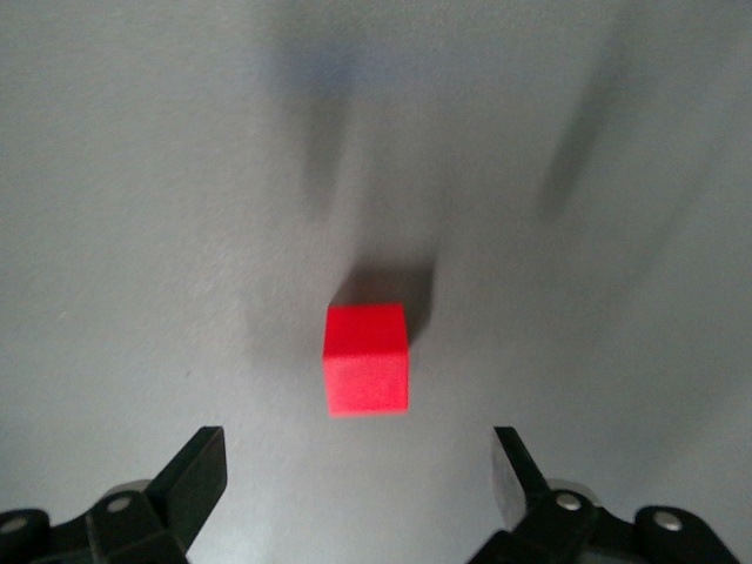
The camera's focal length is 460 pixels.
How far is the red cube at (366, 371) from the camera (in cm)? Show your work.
True span: about 4.7 cm
Endpoints: (363, 306), (368, 414)
Span in pixels = sqrt((368 - 363)^2 + (414 - 306)^2) = 108 px
Distance from the camera = focal length * true span / span in pixels = 460 * 4.7 / 108 = 20.0 cm
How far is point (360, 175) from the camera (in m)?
0.174
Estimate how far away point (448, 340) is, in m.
0.224
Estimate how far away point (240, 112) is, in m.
0.160
